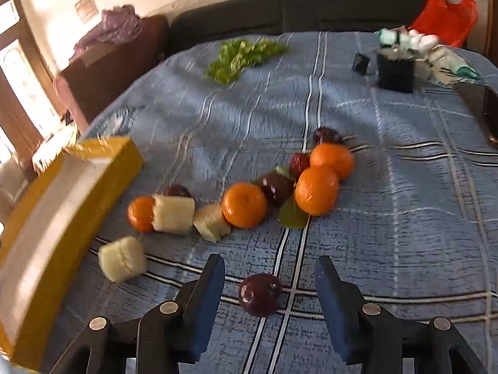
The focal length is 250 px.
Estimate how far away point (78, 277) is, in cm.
19.8
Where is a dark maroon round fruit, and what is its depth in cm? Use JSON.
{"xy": [259, 290], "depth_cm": 14.4}
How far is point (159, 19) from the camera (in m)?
1.362
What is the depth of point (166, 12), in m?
1.407
